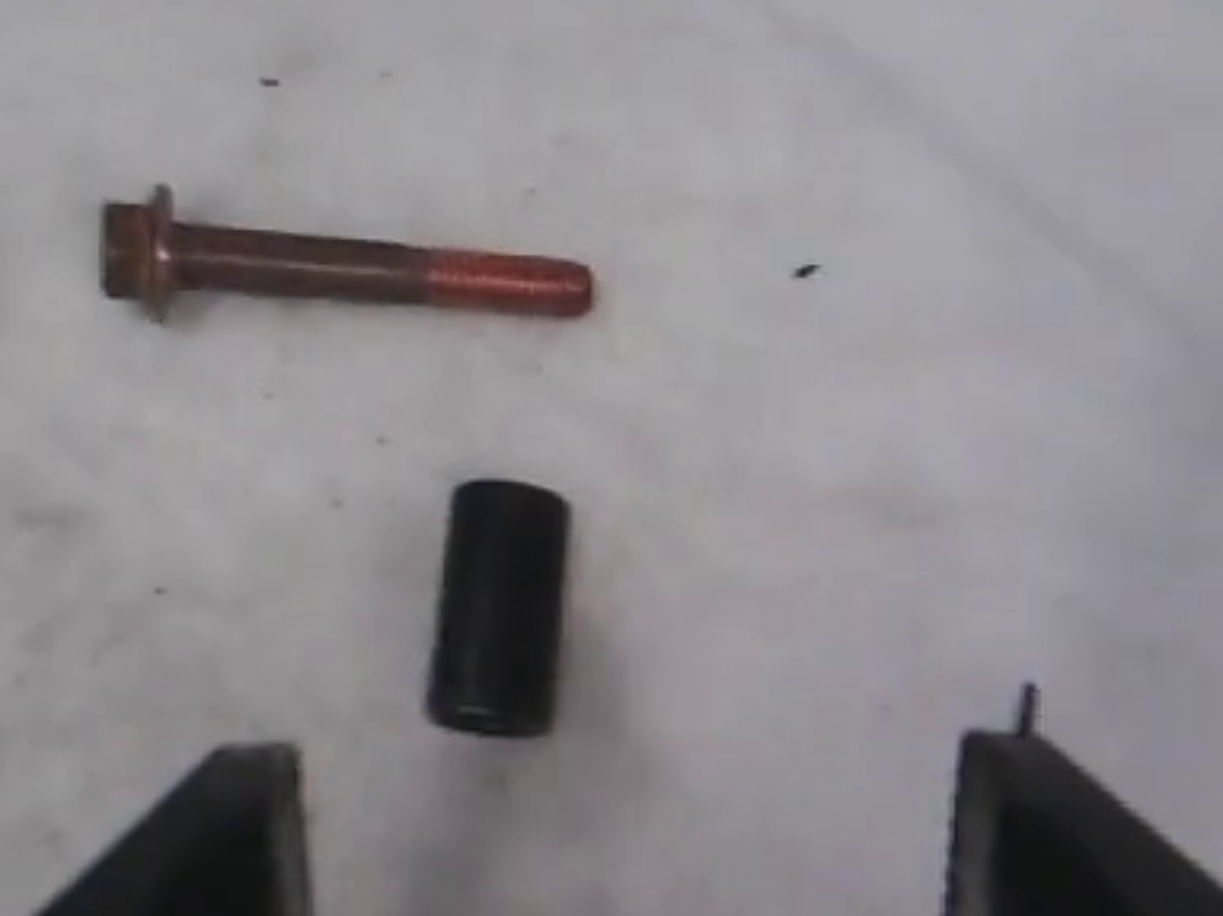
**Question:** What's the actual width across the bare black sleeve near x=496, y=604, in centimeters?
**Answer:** 1.8 cm.

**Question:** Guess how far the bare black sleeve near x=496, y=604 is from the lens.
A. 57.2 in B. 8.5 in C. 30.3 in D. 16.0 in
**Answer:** B

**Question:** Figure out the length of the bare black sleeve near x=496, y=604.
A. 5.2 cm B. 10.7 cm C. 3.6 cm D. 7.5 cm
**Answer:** C

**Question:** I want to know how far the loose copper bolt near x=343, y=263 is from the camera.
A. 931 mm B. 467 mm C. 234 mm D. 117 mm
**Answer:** C

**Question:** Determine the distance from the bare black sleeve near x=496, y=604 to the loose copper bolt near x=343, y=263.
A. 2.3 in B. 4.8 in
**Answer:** A

